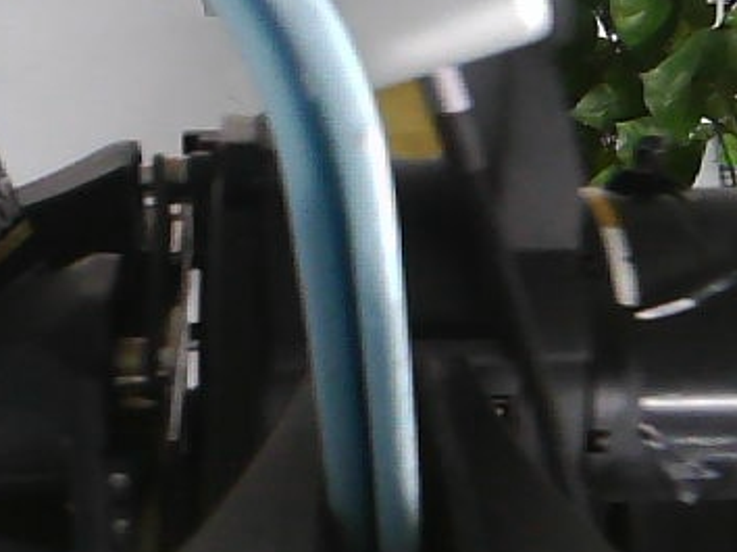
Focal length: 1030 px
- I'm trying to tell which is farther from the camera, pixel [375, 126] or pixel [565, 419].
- Probably pixel [565, 419].
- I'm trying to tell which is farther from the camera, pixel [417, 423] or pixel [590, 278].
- Probably pixel [590, 278].
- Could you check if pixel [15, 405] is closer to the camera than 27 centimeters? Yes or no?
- Yes.
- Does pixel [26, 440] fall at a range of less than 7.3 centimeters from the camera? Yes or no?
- No.
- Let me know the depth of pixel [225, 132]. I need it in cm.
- Its depth is about 17.6 centimeters.
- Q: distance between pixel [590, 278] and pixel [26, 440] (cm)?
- About 8.9 centimeters apart.
